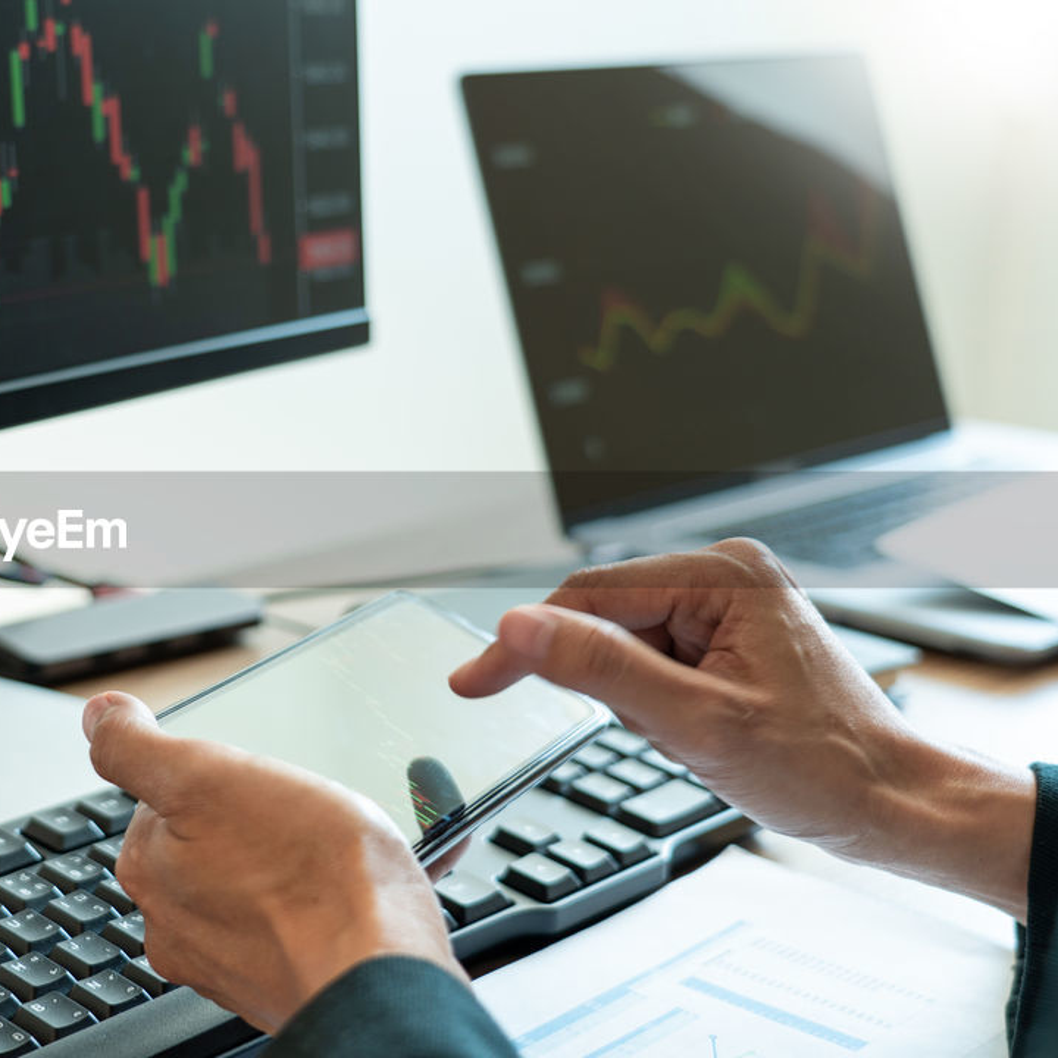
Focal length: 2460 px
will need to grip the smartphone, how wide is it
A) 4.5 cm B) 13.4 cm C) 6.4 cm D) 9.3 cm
C
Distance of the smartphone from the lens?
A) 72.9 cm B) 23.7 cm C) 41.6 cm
A
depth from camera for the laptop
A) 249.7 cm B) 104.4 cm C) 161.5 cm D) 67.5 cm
B
